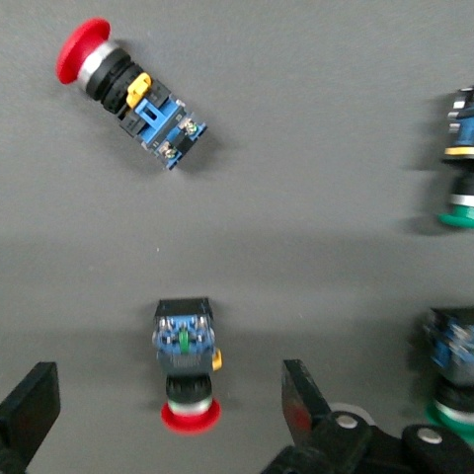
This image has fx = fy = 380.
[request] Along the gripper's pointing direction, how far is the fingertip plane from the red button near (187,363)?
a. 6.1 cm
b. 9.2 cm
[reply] a
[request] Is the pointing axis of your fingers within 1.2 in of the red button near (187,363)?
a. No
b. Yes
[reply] b
